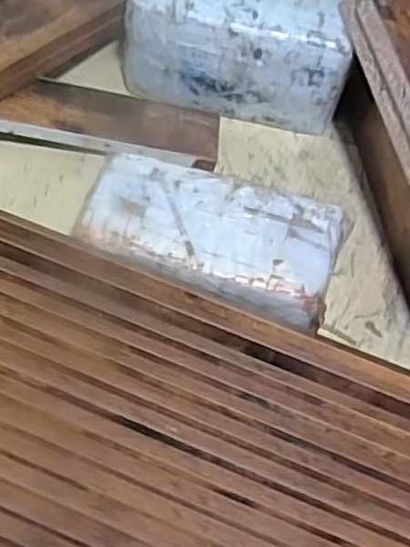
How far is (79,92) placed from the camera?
636 millimetres

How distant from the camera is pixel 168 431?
429mm

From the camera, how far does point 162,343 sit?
1.542 feet

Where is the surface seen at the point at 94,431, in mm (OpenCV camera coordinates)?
(-74, 106, 419)

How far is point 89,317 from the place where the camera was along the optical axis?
0.471m

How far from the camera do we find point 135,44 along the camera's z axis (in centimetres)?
65.7

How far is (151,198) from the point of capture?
54.1 cm

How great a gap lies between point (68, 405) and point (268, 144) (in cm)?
37.4

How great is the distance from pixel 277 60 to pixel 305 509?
1.355ft

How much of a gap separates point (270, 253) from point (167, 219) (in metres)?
0.087

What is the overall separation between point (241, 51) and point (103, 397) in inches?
14.37

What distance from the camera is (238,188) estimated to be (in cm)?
55.9

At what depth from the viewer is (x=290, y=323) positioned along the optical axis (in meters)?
0.523

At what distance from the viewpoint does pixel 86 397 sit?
0.432 metres

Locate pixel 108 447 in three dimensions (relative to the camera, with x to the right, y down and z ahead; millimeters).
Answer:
(-64, 116, 413)

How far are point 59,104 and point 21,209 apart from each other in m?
0.110

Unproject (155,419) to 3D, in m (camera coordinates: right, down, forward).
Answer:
(-0.034, 0.100, 0.432)

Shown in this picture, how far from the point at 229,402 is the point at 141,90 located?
1.225ft
